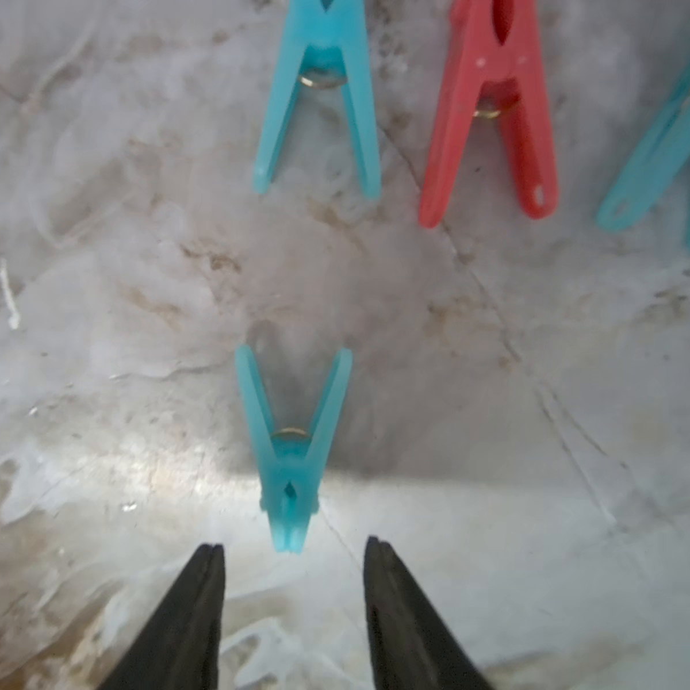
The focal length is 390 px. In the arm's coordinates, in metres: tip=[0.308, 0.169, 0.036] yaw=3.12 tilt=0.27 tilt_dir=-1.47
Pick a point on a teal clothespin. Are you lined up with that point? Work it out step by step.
Teal clothespin: pixel (290, 441)
Going straight down, the gripper lands at: (300, 529)
Gap right in the image ≈ -0.002 m
Gap up in the image ≈ 0.022 m
Image right, in the arm's axes = (cos(yaw), sin(yaw)) = (cos(3.12), sin(3.12)) = (-1.000, 0.022)
Image up, in the arm's axes = (-sin(yaw), cos(yaw)) = (-0.022, -1.000)
Move = gap right × image right + gap up × image up = -0.002 × (-1.000, 0.022) + 0.022 × (-0.022, -1.000) = (0.002, -0.022) m
Goal = tip + move = (0.308, 0.169) + (0.002, -0.022) = (0.310, 0.147) m
Distance to move = √(0.002² + (-0.022)²) = 0.022 m
Lined up (within 0.02 m)? 0.022 ≥ 0.02, so no
